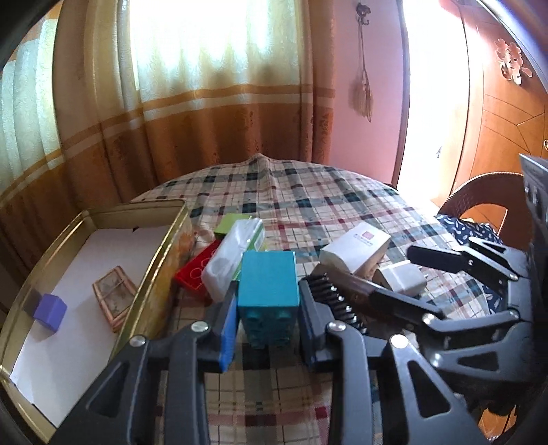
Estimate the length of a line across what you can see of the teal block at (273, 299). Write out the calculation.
True span ~ 3.1 cm
Edges: (238, 299), (299, 299)
Span in pixels = 299 - 238 = 61 px
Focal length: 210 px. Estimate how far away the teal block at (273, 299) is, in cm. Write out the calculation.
Distance from the camera = focal length * true span / span in pixels = 210 * 3.1 / 61 = 10.7 cm
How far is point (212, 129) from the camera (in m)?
0.594
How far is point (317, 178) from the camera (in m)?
0.366
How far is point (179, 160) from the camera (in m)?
0.638
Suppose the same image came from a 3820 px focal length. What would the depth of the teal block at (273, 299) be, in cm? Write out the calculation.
Distance from the camera = focal length * true span / span in pixels = 3820 * 3.1 / 61 = 194.1 cm
